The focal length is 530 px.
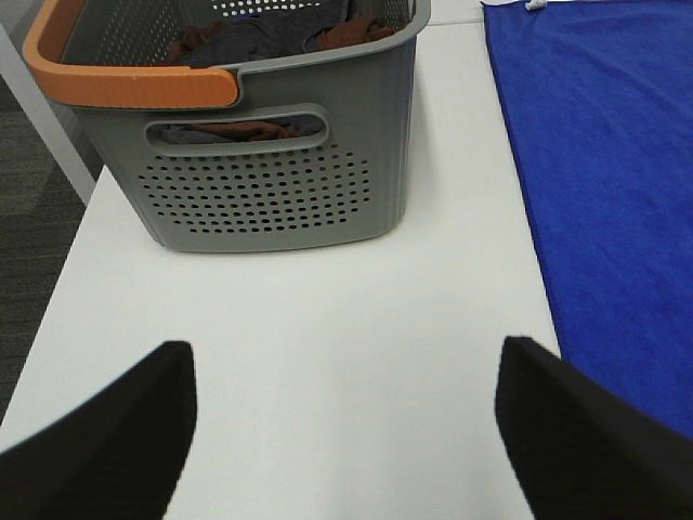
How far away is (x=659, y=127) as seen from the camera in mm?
533

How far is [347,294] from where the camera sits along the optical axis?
1.422 feet

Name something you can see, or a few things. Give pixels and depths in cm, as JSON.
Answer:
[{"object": "grey perforated basket", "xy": [272, 184], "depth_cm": 39.3}]

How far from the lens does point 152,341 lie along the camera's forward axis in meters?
0.418

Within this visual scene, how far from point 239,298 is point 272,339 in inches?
1.94

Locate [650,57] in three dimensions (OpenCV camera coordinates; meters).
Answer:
(0.345, -0.201, 0.608)

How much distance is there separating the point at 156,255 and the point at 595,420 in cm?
44.1

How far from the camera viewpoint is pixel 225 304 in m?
0.435

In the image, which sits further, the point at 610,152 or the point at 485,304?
the point at 610,152

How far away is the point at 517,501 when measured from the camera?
328 mm

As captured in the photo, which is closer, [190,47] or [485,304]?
[485,304]

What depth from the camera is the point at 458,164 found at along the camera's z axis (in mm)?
521

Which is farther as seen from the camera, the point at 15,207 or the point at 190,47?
the point at 15,207

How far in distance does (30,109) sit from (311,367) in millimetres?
393

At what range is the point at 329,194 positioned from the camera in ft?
1.337

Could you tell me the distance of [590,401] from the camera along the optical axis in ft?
0.293

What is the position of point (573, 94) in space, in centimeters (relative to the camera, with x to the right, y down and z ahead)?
(24.4, -15.1, 57.4)

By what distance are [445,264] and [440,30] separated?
0.369 m
